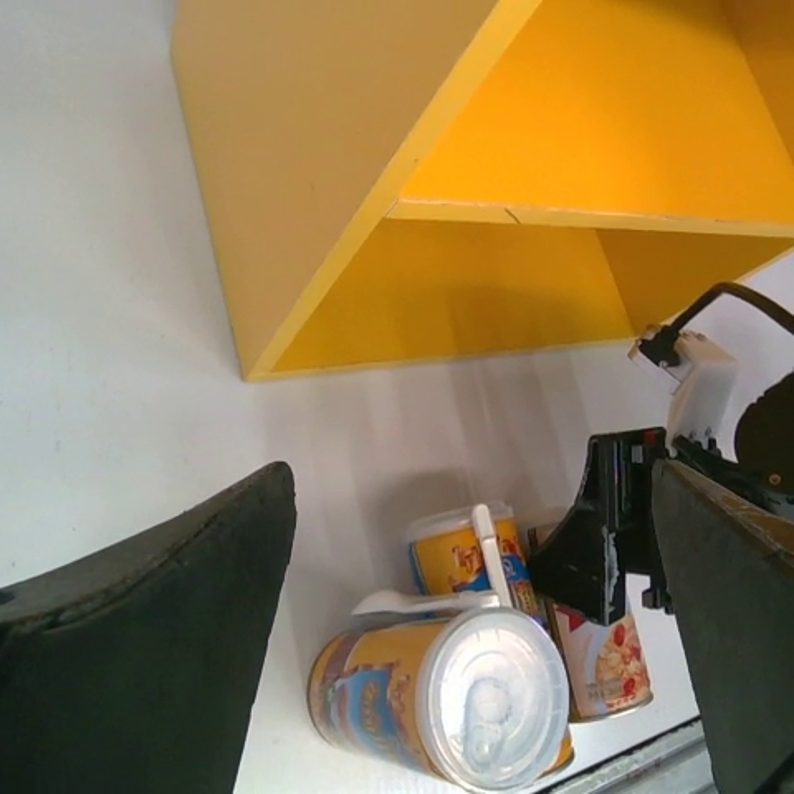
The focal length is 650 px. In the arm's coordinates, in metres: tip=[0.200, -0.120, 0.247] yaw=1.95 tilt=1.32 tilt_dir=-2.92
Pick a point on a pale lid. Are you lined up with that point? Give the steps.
Pale lid: at (493, 685)
Going straight down, the gripper lands at: (240, 588)
Gap right in the image ≈ 0.070 m
Gap up in the image ≈ -0.046 m
Image right, in the arm's axes = (cos(yaw), sin(yaw)) = (cos(1.95), sin(1.95)) = (-0.370, 0.929)
Image up, in the arm's axes = (-sin(yaw), cos(yaw)) = (-0.929, -0.370)
Move = gap right × image right + gap up × image up = 0.070 × (-0.370, 0.929) + (-0.046) × (-0.929, -0.370) = (0.017, 0.082) m
Target = tip + move = (0.200, -0.120) + (0.017, 0.082) = (0.217, -0.038) m
Length of the move = √(0.017² + 0.082²) = 0.084 m
Lined up (within 0.02 m)? 0.084 ≥ 0.02, so no
